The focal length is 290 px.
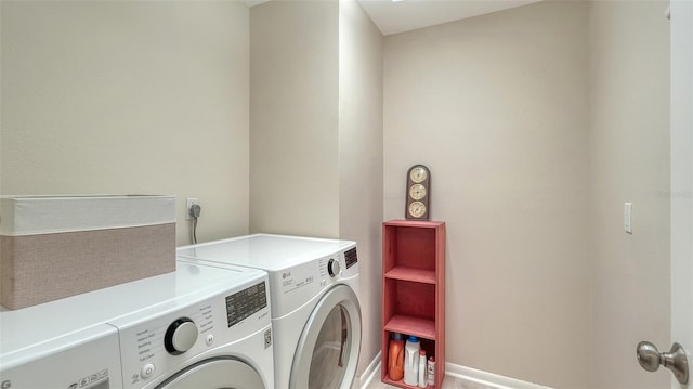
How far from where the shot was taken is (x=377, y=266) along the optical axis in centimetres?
206

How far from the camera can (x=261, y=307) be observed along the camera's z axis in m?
0.83

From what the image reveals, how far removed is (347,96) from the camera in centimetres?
167

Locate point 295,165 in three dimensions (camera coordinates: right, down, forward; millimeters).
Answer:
(-298, -169, 1703)

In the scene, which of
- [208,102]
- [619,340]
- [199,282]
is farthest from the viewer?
[208,102]

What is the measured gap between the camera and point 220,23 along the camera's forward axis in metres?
1.66

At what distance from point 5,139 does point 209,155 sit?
0.74m

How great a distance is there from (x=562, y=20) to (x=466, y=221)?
131cm

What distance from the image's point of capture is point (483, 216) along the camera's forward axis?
1.92m

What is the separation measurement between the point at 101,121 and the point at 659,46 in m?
1.91

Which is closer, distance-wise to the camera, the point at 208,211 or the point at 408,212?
the point at 208,211

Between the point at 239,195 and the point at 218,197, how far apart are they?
155 mm

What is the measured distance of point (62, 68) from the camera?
1.04m

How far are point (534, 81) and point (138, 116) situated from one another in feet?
7.01

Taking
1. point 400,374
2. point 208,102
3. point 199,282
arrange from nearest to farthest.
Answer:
point 199,282, point 208,102, point 400,374

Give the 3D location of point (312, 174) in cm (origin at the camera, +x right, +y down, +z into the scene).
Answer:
(-19, -11, 165)

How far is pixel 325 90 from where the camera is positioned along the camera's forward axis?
1.62 m

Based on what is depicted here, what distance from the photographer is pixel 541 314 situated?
5.82ft

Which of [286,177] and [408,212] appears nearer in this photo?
[286,177]

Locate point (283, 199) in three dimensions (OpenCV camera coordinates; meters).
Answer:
(-0.37, 0.03, 1.73)

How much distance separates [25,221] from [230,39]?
1462mm

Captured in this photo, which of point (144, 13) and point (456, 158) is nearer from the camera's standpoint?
point (144, 13)

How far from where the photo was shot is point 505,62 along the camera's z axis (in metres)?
1.86
